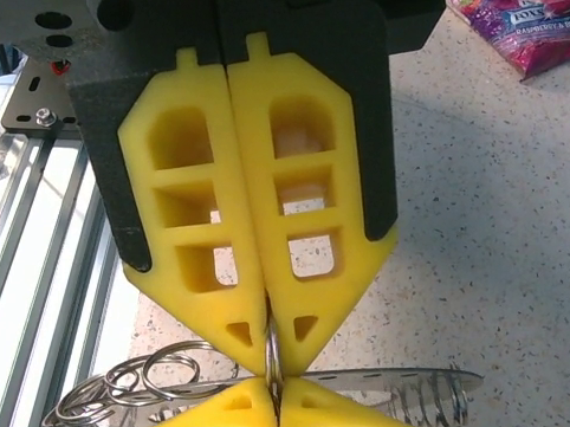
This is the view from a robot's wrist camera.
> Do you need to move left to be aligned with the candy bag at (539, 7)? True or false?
False
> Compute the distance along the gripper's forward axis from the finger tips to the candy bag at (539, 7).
34.6 cm
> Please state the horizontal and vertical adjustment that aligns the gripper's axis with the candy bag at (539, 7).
21.3 cm right / 7.1 cm up
